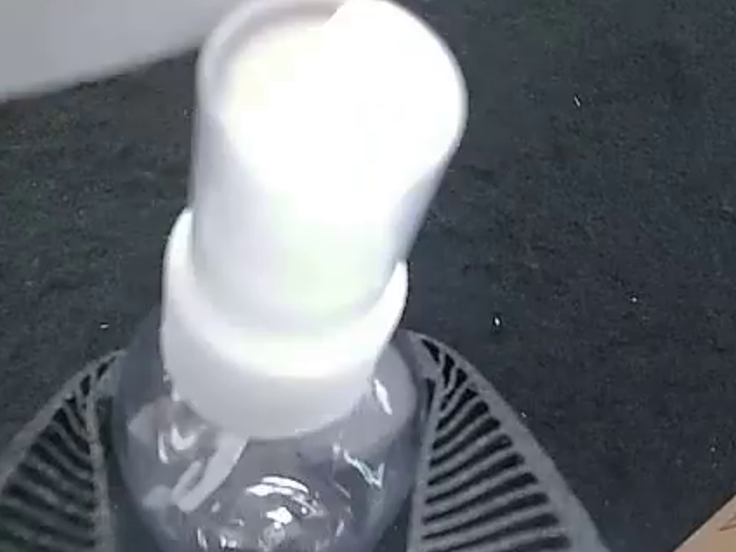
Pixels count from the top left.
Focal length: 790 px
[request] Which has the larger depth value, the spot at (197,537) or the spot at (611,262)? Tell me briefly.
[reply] The spot at (611,262) is farther.
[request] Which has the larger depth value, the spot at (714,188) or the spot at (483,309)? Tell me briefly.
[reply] The spot at (714,188) is farther.
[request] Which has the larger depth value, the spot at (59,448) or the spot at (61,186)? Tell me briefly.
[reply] The spot at (61,186) is farther.
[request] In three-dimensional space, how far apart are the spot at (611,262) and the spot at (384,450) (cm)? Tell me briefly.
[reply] ~15.6 cm
